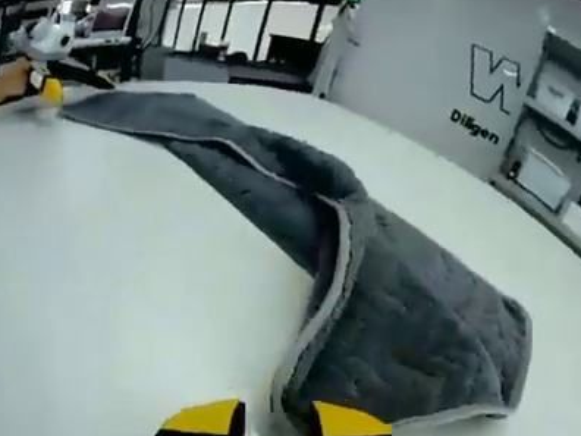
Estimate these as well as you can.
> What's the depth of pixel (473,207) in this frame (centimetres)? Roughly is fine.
Its depth is about 53 centimetres.
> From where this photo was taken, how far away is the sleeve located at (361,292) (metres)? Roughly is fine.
Maybe 0.20 metres.
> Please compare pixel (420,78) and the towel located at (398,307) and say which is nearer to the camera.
I'd say the towel located at (398,307).
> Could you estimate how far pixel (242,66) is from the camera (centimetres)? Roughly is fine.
That's 226 centimetres.
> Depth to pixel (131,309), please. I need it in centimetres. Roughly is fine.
15 centimetres from the camera.
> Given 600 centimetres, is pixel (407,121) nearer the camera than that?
yep
